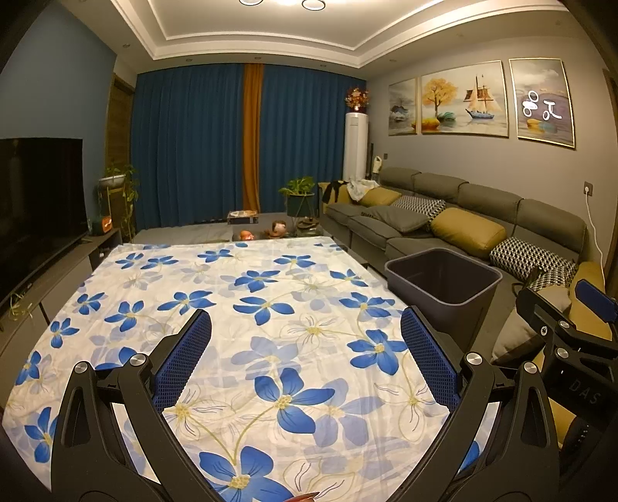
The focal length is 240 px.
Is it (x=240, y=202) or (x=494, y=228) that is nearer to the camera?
(x=494, y=228)

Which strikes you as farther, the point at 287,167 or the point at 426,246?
the point at 287,167

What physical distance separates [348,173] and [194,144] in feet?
7.709

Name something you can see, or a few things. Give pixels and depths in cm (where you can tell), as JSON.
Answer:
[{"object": "television", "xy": [39, 197]}, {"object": "dark grey bin", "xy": [444, 284], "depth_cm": 58.7}]

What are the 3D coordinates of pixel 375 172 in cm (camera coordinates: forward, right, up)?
(336.2, 105.6, 112.0)

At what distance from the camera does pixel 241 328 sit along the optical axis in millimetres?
373

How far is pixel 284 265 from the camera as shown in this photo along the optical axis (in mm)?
616

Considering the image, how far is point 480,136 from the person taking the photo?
1.623m

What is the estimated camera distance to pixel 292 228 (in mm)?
1502

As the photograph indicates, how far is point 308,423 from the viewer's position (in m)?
0.215

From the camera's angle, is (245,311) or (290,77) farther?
(290,77)

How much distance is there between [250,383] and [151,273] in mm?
432

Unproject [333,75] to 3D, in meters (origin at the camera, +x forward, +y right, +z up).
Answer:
(3.069, 0.449, 2.759)

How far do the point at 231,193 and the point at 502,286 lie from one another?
3.370 metres

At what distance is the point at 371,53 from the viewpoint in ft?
7.799

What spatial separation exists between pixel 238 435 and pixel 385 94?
3874 millimetres

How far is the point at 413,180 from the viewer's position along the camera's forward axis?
2.417 metres

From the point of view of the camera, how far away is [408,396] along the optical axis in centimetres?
24.2
